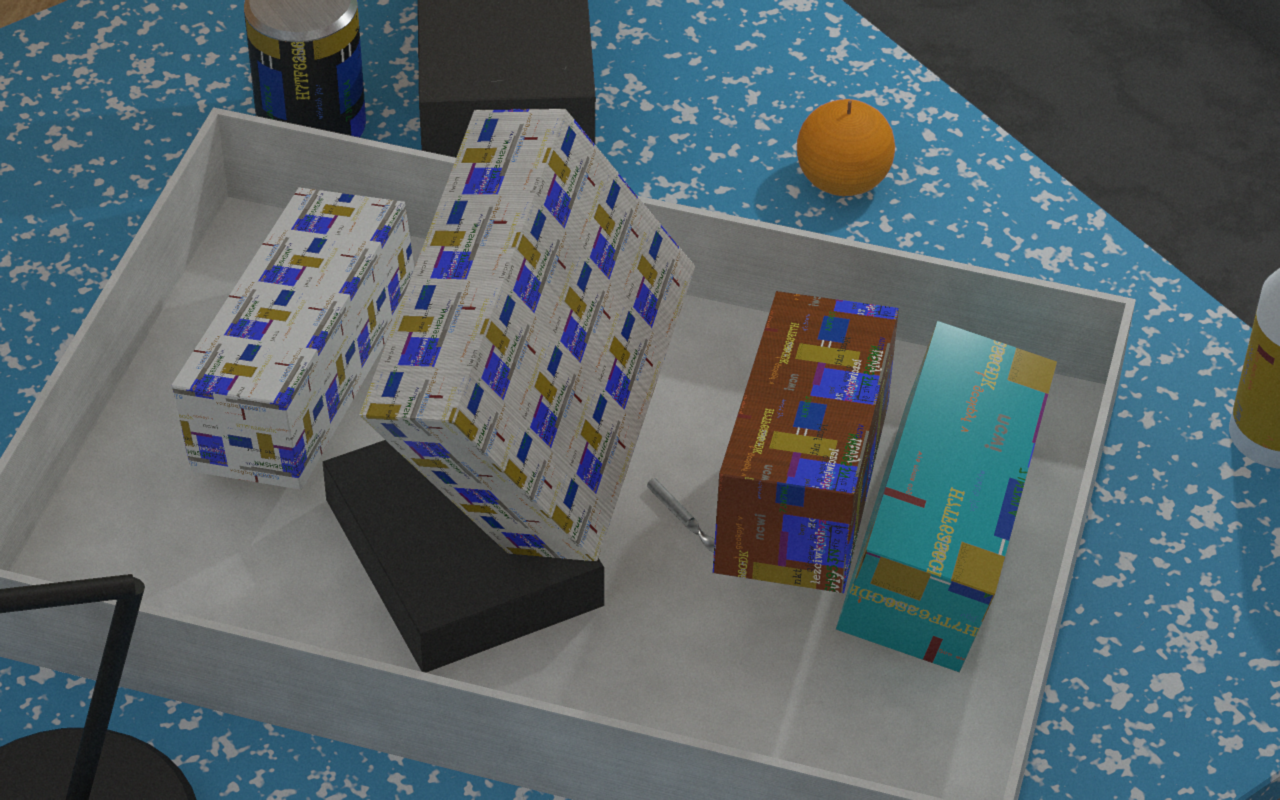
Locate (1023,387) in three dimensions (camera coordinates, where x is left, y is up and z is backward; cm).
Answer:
(-22.5, 0.7, -165.6)

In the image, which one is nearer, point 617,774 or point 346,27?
point 617,774

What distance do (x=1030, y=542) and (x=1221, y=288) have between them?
1.23 meters

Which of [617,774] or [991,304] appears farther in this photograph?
[991,304]

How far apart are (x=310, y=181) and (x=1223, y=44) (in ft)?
5.05

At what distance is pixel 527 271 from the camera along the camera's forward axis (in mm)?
1514

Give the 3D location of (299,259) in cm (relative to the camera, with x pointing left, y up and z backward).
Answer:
(20.8, 8.6, -172.4)

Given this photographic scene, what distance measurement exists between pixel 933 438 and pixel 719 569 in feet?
0.51

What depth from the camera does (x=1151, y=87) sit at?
304.7 cm

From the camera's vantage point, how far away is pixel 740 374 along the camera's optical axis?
1.77m

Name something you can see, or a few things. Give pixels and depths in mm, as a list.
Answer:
- box (531, 335): 1520 mm

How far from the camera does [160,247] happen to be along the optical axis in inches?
69.80

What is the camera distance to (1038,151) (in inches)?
117.05

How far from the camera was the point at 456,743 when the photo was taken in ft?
5.06

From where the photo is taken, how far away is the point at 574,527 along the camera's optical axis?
1564 mm

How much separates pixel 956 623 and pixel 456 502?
0.940 feet

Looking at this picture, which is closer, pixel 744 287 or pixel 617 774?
pixel 617 774

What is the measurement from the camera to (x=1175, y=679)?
1611 mm
